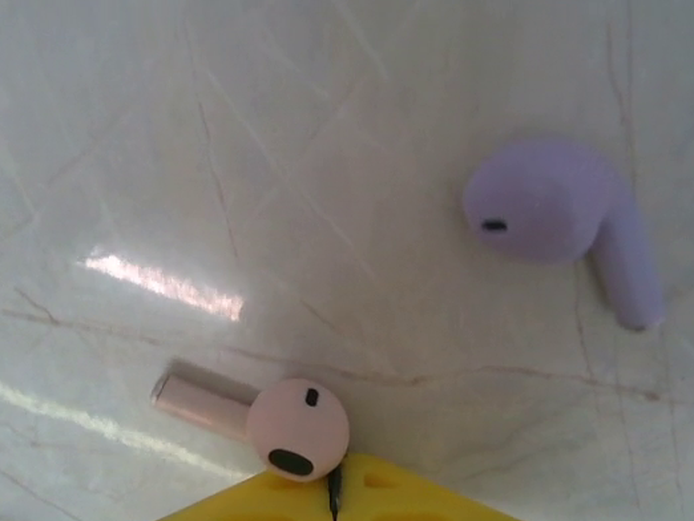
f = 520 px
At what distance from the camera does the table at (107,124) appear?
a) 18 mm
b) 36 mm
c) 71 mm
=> c
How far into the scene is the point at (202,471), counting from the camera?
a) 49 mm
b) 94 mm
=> b
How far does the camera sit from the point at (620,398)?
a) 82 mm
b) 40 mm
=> a
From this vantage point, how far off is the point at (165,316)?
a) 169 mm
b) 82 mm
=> b
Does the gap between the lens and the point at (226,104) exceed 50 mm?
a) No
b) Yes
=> b
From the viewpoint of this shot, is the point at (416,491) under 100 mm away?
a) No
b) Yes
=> b
